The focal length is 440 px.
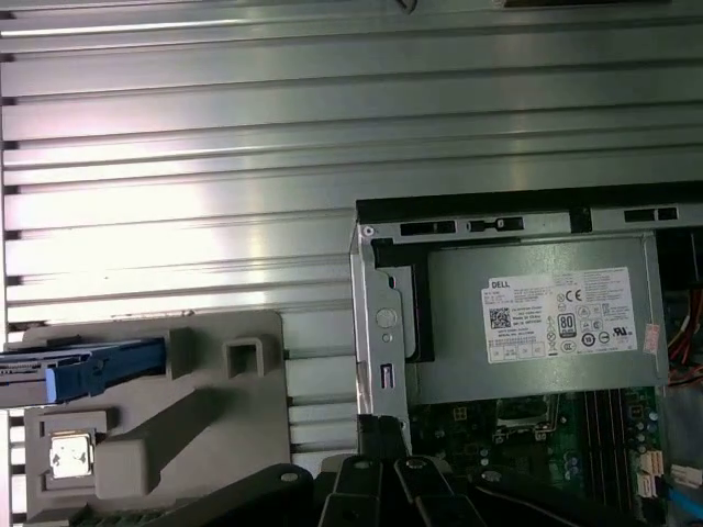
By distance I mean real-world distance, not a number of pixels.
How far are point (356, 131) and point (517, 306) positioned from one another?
0.233m

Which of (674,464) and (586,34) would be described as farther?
(586,34)

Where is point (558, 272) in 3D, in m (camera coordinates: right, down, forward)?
(0.105, 0.002, 0.220)

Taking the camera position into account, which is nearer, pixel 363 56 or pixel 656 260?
pixel 656 260

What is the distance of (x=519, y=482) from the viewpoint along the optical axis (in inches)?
4.08

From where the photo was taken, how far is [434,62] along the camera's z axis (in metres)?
0.391

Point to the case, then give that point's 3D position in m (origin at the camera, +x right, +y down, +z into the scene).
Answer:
[385, 317], at (0.016, 0.023, 0.204)

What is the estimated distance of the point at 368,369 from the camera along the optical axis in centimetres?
20.2

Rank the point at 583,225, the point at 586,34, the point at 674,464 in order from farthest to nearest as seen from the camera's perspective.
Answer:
the point at 586,34
the point at 674,464
the point at 583,225

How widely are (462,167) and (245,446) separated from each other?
0.305 metres

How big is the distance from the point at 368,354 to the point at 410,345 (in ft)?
0.066

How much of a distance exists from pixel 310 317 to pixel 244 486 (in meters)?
0.276

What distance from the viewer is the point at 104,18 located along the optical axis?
388 millimetres

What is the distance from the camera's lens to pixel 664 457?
0.356 m

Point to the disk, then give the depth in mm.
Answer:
(98,368), 240 mm

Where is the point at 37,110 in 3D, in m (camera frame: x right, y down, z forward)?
(-0.278, -0.141, 0.381)

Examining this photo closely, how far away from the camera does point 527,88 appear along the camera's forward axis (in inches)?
15.40

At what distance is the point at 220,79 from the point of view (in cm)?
38.6

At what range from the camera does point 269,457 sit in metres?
0.361
